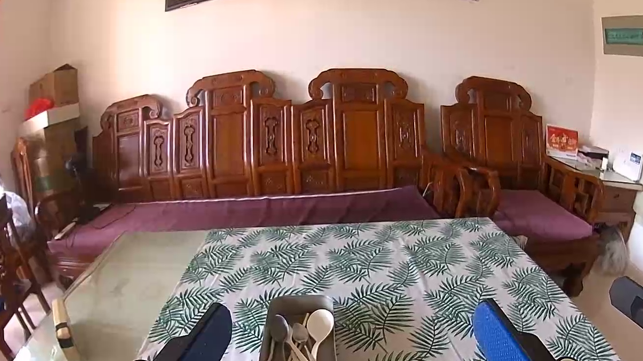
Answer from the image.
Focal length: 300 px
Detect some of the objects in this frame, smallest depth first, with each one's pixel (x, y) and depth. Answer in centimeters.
- white spoon: [320, 323]; 53.9 cm
- purple seat cushion: [119, 224]; 119.7 cm
- purple seat cushion: [530, 214]; 124.2 cm
- carved wooden sofa: [239, 154]; 150.5 cm
- carved wooden sofa: [492, 129]; 155.4 cm

